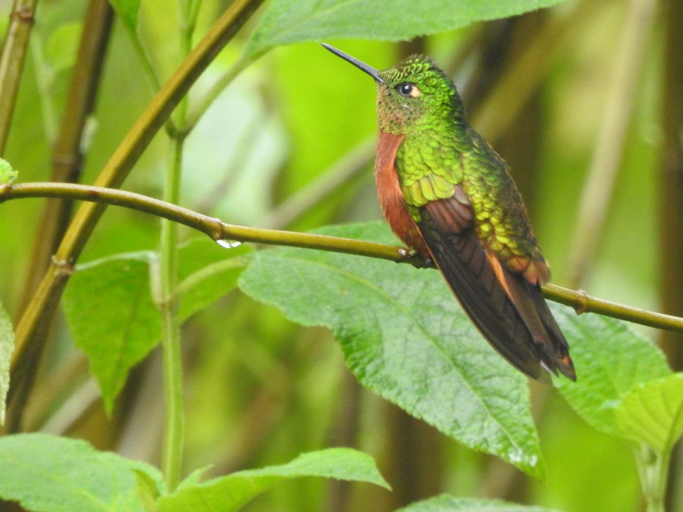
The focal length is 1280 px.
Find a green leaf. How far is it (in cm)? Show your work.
Location: (404, 341)
Endpoints: (273, 249), (542, 462)
Apparent size = sqrt((542 - 273)**2 + (462 - 249)**2) = 343 px
Real size ~ 8.3 cm
Distance = focal length * real size / apparent size = 1280 * 8.3 / 343 = 31.0 cm
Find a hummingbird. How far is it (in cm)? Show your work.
Location: (461, 213)
Endpoints: (322, 44), (554, 374)
Apparent size = sqrt((554 - 322)**2 + (374 - 44)**2) = 403 px
Real size ~ 11.1 cm
Distance = focal length * real size / apparent size = 1280 * 11.1 / 403 = 35.3 cm
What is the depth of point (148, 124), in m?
0.284
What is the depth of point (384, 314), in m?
0.314
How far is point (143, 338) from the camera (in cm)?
34.3
